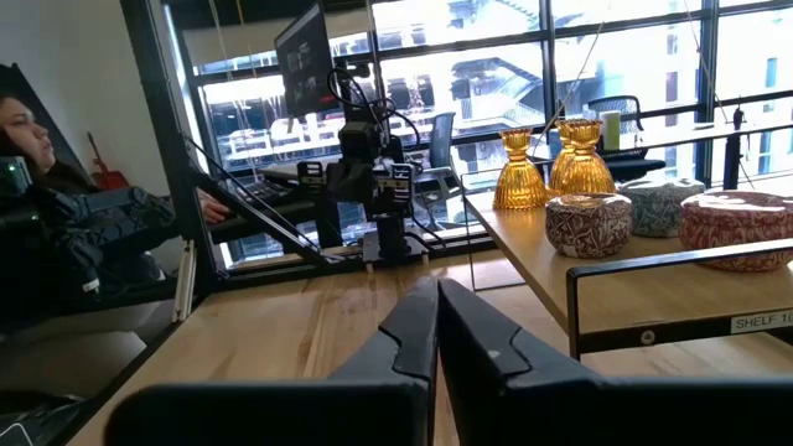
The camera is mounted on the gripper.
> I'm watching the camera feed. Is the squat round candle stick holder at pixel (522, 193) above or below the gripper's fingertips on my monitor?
above
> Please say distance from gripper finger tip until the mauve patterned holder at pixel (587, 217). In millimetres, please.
218 millimetres
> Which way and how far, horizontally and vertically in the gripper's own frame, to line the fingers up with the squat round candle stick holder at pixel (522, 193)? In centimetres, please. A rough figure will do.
right 13 centimetres; down 8 centimetres
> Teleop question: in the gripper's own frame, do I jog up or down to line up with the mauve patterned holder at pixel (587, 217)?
down
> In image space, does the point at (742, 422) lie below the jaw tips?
yes
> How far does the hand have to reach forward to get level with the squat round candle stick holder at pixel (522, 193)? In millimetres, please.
373 millimetres
